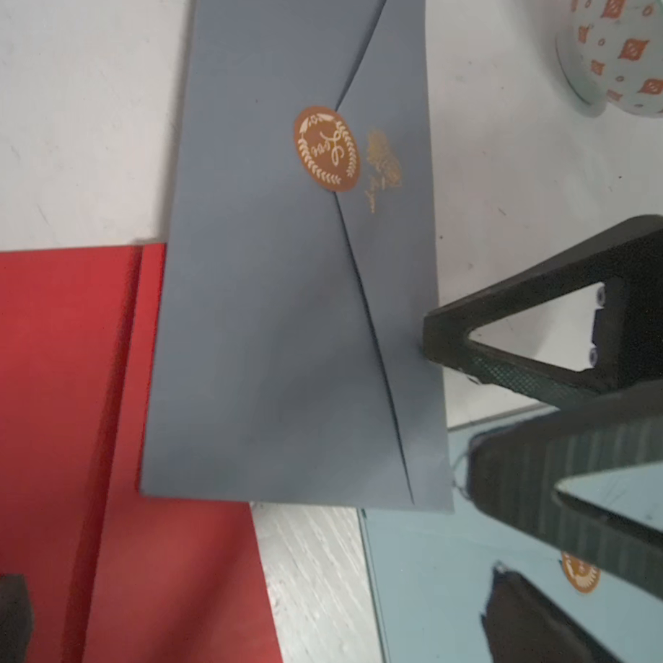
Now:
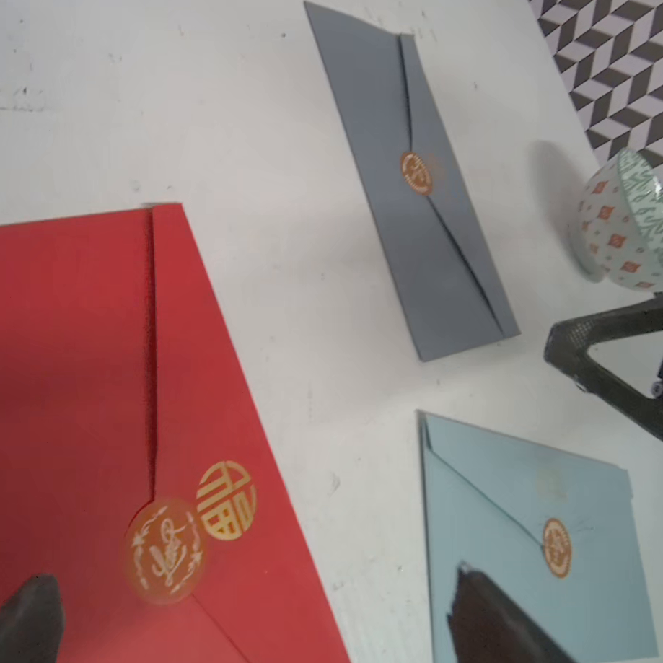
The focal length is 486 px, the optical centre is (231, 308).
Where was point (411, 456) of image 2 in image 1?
[346, 523]
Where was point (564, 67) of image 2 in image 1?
out of view
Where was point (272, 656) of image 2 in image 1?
out of view
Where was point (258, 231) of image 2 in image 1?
out of view
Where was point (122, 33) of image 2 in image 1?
out of view
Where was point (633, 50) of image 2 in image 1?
out of view
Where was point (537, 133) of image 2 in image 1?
out of view
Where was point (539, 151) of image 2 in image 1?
out of view
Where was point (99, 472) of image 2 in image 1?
out of view
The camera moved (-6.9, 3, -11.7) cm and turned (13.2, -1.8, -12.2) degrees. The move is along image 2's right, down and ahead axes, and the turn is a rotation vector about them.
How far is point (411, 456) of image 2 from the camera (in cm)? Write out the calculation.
Match in image 1: (346, 523)
Lens distortion: small, but non-square pixels can throw off triangulation
Depth by eye ~ 24.6 cm
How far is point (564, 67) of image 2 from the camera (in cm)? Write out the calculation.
Match in image 1: out of view, so can't triangulate
Depth by eye ~ 60.6 cm
